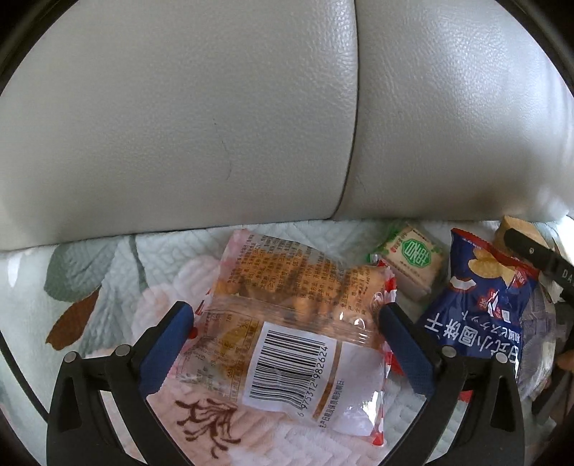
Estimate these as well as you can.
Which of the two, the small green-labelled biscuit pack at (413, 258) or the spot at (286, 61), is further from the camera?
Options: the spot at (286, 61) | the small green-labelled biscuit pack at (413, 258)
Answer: the small green-labelled biscuit pack at (413, 258)
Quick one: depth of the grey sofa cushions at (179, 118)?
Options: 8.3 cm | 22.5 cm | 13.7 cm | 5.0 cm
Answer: 8.3 cm
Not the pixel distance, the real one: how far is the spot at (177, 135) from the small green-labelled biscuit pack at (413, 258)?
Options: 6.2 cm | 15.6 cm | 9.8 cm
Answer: 15.6 cm
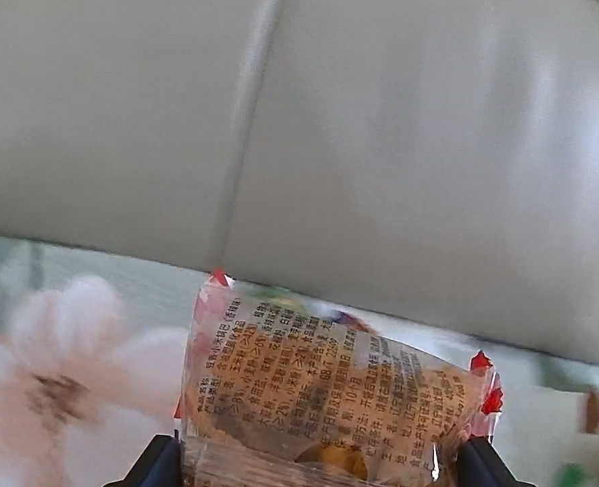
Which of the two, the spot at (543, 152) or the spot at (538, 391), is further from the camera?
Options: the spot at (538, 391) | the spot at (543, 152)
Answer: the spot at (538, 391)
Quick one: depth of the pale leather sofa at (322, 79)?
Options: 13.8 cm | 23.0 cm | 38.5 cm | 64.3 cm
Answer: 23.0 cm
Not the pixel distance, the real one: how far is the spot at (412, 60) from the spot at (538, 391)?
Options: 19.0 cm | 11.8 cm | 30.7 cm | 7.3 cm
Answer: 30.7 cm
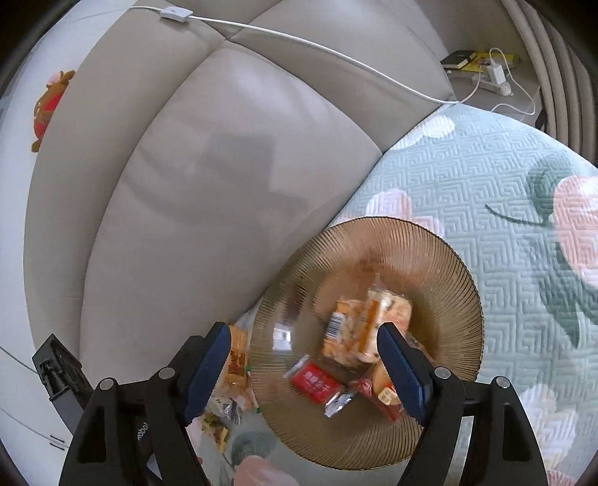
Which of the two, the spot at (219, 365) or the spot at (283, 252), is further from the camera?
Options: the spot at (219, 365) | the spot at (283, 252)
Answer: the spot at (283, 252)
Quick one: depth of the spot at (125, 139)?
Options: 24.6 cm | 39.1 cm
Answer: 24.6 cm
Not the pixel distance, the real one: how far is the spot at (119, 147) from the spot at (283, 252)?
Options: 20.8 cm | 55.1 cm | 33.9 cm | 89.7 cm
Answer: 33.9 cm
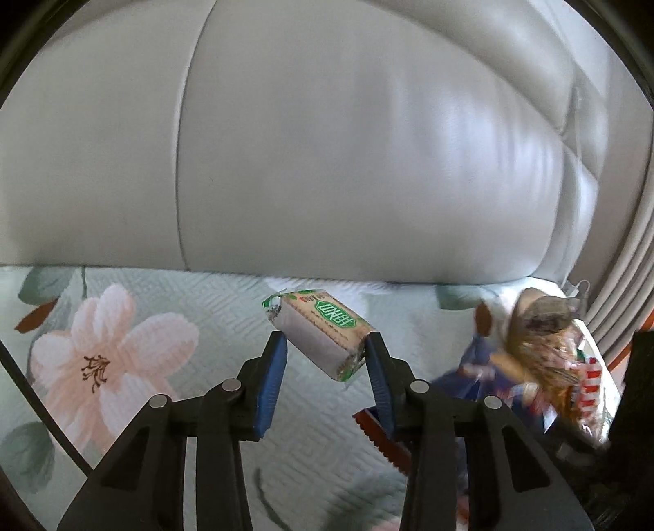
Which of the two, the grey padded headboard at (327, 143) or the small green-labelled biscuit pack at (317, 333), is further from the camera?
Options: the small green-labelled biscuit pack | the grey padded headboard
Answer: the grey padded headboard
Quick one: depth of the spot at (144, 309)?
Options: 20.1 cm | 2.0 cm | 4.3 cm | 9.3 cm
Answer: 20.1 cm
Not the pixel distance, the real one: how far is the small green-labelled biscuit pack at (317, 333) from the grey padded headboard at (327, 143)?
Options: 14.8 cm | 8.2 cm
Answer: 14.8 cm
